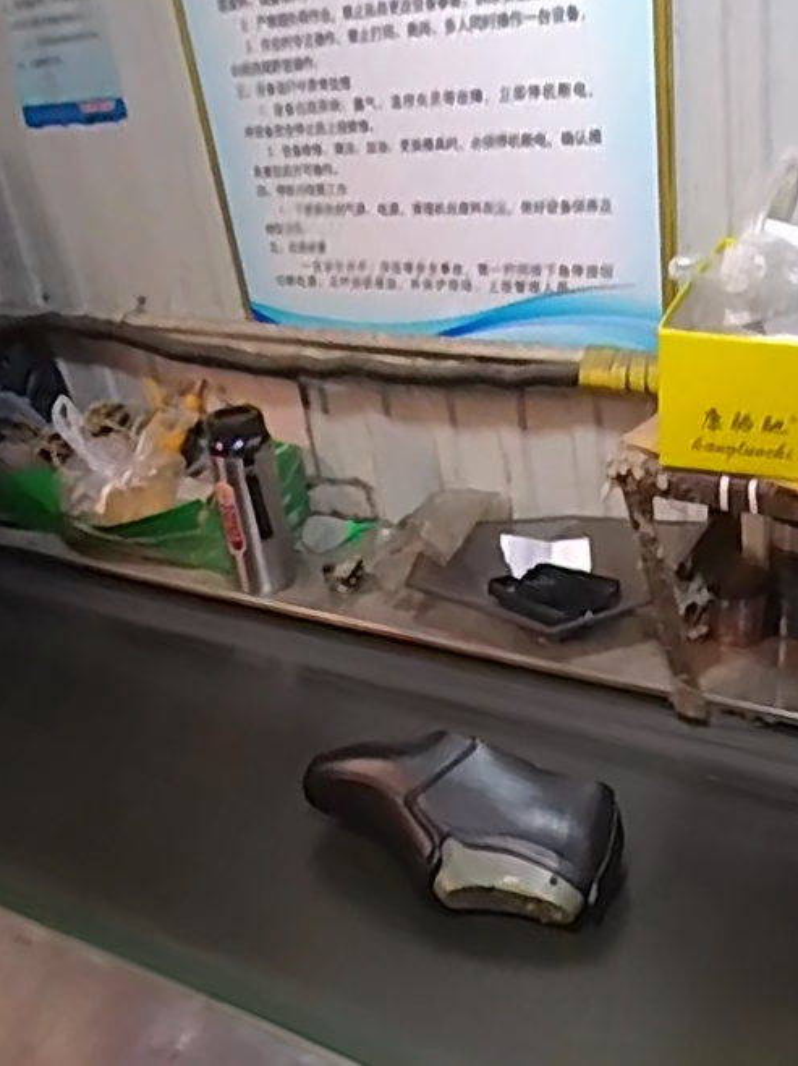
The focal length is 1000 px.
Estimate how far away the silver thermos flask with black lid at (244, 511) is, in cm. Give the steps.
Opposite edges: (228, 405), (271, 595)
Real size ≈ 24.1 cm
Size in pixels = √((271 - 228)² + (595 - 405)²) = 195 px
Distance = focal length × real size / size in pixels = 1000 × 24.1 / 195 = 123.6 cm
